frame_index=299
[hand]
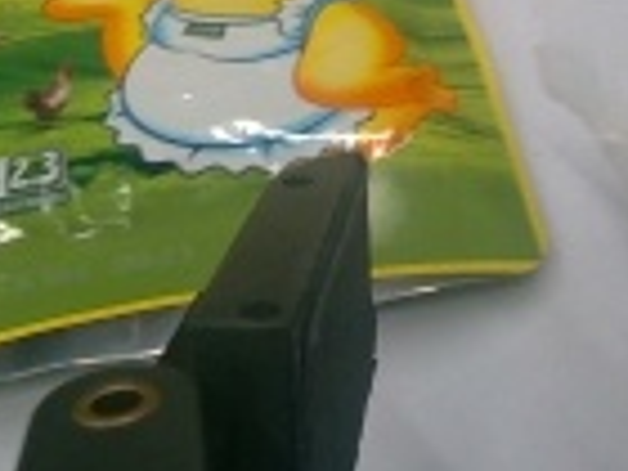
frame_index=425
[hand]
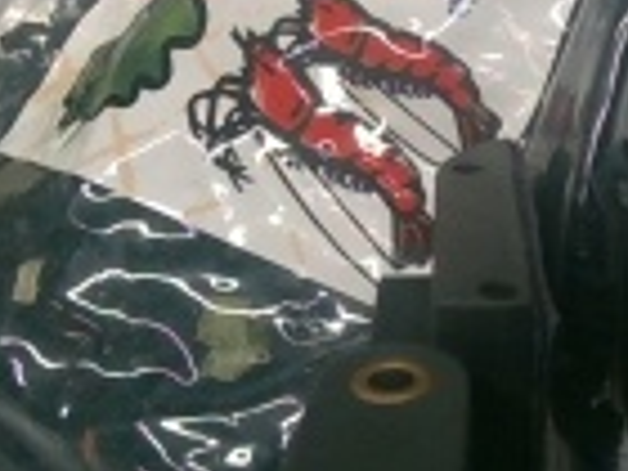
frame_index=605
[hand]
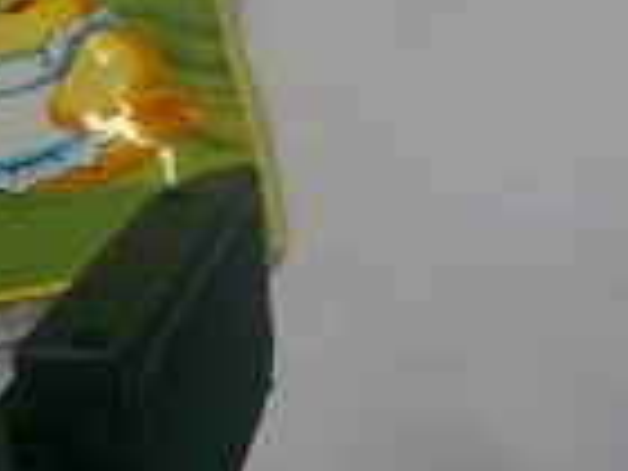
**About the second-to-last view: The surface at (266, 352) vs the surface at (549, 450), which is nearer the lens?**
the surface at (549, 450)

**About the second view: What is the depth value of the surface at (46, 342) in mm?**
117 mm

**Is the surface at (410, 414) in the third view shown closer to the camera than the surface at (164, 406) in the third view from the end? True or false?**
false

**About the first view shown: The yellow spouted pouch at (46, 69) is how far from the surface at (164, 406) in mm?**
122 mm

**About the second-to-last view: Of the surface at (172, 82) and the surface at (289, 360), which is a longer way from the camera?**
the surface at (172, 82)

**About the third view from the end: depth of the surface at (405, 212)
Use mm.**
161 mm

